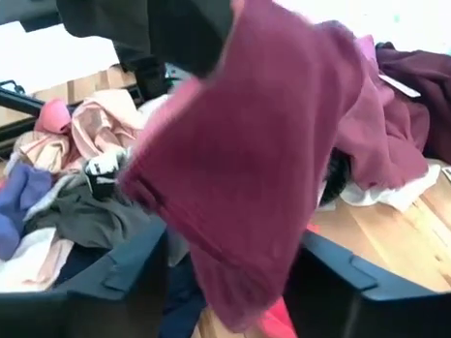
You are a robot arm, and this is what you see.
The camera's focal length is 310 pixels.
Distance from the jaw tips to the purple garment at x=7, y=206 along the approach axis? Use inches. 11 inches
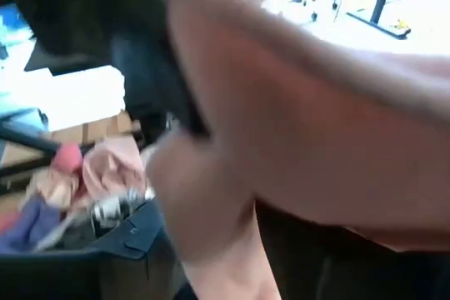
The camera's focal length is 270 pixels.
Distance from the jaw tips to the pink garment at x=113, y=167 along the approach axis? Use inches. 13 inches
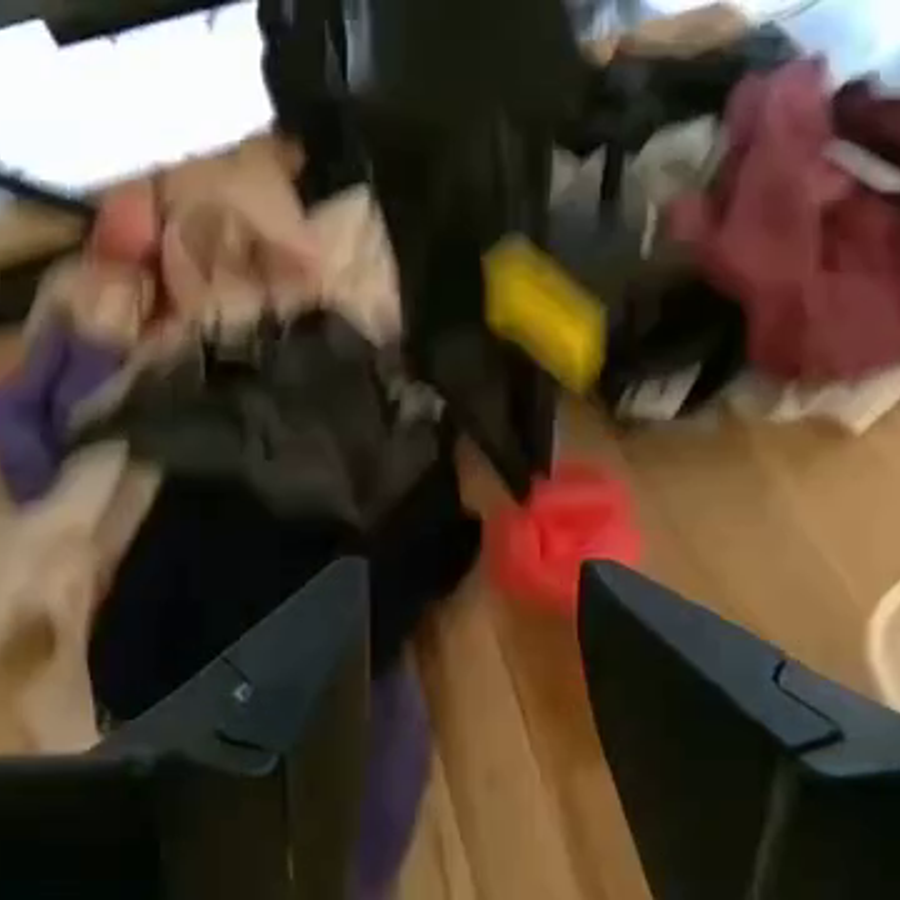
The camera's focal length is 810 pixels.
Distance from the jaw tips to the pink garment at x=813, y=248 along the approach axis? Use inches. 13 inches
